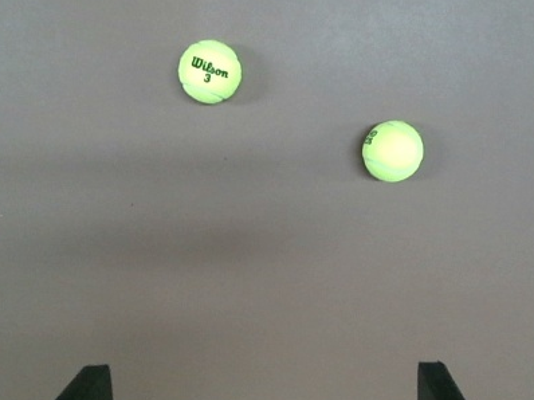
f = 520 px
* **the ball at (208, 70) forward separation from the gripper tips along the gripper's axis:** 404 mm
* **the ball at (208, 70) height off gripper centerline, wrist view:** 133 mm up
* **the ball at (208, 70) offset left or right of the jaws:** 82 mm left
